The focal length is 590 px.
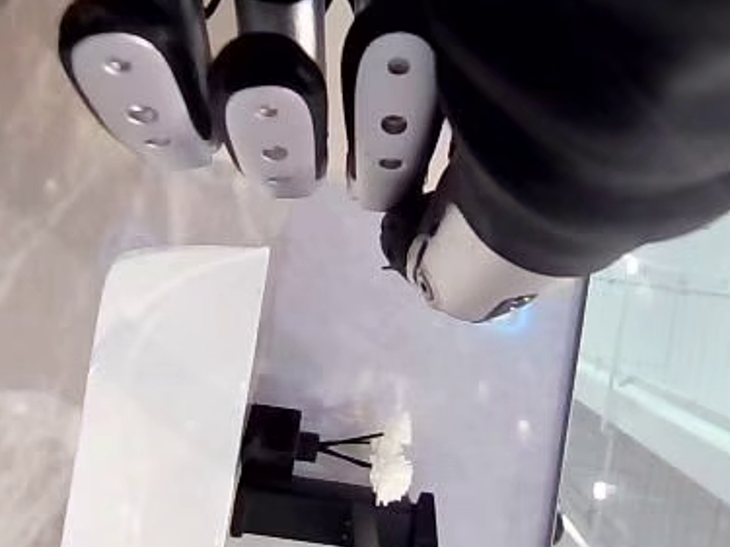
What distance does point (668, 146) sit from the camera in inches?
2.33

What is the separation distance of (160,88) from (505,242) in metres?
0.059

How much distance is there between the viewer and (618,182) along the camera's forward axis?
6.5cm

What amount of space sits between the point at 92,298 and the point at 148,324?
306mm

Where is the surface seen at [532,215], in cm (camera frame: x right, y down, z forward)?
(2.2, -0.8, 7.5)

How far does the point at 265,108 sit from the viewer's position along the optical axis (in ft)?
0.308

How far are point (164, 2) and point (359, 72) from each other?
3.0 centimetres

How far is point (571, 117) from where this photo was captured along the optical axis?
6.0cm

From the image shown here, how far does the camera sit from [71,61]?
0.279 feet

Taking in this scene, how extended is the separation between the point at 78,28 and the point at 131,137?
0.084ft

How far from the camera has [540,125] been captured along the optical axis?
6.3cm

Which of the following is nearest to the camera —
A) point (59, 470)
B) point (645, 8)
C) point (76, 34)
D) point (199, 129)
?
point (645, 8)

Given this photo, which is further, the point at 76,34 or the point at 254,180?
the point at 254,180

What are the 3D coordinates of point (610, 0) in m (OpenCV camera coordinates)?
(0.021, -0.023, 0.048)

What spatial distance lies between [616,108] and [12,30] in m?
0.097

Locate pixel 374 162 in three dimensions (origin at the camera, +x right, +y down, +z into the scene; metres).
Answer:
(0.002, -0.021, 0.109)

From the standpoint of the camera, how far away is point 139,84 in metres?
0.091

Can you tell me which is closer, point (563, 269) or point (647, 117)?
point (647, 117)

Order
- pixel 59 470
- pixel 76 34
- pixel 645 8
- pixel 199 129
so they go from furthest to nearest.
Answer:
pixel 59 470
pixel 199 129
pixel 76 34
pixel 645 8

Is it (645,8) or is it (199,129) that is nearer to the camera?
(645,8)

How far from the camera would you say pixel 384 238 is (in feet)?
0.445

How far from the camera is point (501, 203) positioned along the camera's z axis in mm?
77
